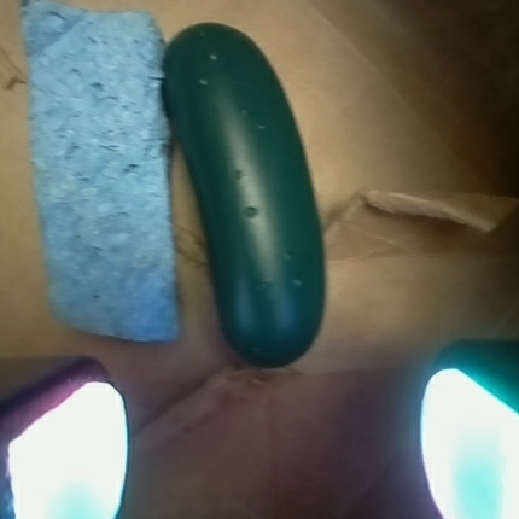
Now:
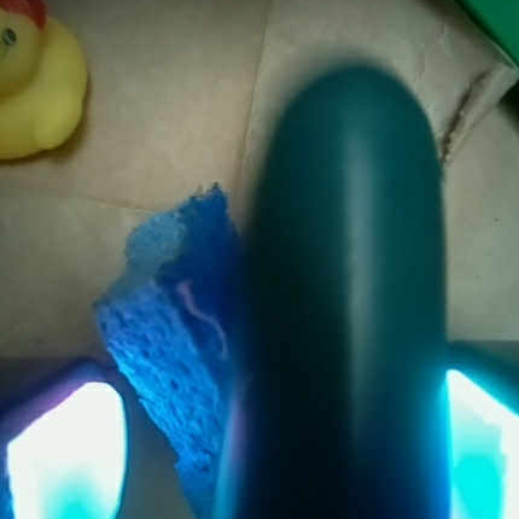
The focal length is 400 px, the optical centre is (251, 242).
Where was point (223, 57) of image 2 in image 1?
out of view
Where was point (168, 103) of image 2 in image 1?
out of view
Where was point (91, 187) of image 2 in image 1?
out of view
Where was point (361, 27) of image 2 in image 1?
out of view
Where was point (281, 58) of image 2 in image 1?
out of view
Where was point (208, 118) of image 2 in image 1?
out of view
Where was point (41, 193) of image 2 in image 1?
out of view
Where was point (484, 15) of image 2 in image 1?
out of view
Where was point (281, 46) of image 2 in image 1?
out of view
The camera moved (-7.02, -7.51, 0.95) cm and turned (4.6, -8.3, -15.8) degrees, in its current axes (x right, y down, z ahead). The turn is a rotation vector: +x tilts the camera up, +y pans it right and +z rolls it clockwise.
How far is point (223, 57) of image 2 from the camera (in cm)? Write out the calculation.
Same point in image 1: out of view, so can't triangulate
Depth by eye: about 11.5 cm
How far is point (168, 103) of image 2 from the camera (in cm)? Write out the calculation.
Same point in image 1: out of view, so can't triangulate
Depth by eye: about 11.3 cm
